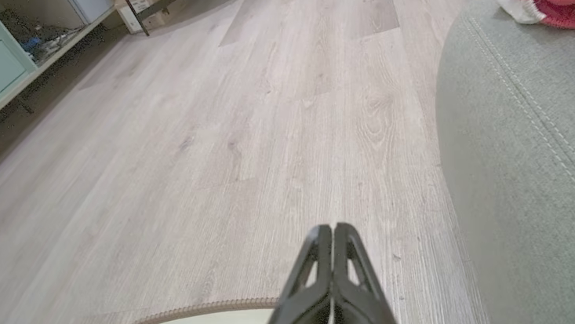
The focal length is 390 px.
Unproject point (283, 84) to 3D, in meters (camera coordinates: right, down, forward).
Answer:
(-0.009, -0.240, 1.241)

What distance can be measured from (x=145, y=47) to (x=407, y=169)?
1.754 metres

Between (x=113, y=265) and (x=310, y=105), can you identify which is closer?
(x=113, y=265)

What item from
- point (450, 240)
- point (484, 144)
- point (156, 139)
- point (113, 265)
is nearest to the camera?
point (484, 144)

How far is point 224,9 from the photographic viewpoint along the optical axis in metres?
2.148

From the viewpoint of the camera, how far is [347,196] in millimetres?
763

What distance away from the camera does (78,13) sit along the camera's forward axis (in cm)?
208.3

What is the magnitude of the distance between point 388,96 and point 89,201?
852 mm

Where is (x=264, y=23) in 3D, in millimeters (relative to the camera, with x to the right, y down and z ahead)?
(-94, -602, 1744)

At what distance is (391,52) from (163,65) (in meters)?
1.055

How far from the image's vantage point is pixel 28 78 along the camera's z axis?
1714mm

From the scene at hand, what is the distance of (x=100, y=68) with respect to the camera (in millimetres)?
2101

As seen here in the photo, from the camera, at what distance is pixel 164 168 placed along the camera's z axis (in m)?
1.104

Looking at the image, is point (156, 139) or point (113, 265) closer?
point (113, 265)

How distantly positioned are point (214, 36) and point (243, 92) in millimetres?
686

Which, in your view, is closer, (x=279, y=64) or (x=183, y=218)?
(x=183, y=218)

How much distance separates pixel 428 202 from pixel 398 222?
0.068 metres

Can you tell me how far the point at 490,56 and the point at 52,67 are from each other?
2.682 metres

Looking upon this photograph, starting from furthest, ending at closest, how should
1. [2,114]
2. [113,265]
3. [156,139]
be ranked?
1. [2,114]
2. [156,139]
3. [113,265]

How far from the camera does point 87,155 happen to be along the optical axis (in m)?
1.352

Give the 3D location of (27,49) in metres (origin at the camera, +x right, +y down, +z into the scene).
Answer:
(-1.181, -0.510, 1.914)

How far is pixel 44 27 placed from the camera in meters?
2.133

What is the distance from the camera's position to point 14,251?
107.1 centimetres
